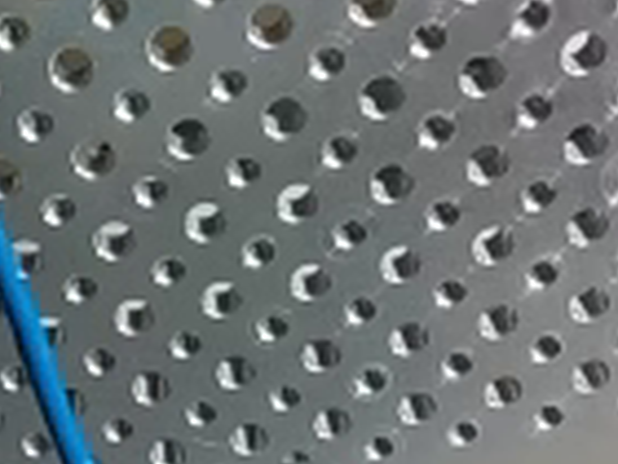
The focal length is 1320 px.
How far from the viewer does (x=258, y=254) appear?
29.3 centimetres

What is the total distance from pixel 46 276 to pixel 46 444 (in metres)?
0.048

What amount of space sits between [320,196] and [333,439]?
0.214 ft

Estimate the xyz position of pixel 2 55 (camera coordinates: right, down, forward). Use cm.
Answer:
(-6.0, -3.5, 25.7)

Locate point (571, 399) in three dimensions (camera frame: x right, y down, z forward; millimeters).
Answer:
(61, 39, 320)

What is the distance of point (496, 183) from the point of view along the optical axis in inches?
11.39

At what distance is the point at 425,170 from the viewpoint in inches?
11.22

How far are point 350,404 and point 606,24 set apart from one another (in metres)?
0.100

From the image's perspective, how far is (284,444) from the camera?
1.035 feet

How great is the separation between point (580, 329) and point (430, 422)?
0.040m

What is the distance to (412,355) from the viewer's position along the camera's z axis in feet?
1.010

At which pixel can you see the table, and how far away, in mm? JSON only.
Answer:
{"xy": [606, 112], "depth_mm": 285}

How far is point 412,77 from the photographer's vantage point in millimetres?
274

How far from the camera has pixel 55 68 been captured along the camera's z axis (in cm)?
26.3

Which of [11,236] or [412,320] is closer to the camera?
[11,236]

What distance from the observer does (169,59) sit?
0.267 m

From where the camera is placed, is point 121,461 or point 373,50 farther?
point 121,461
